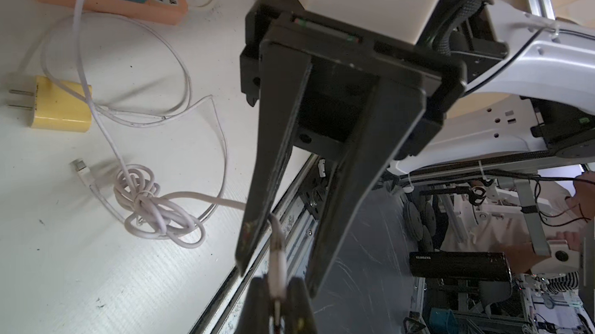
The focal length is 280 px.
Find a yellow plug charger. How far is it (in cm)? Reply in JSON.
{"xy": [62, 112], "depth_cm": 24.6}
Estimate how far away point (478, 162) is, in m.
0.40
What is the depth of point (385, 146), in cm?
11.5
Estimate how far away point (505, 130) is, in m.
0.36
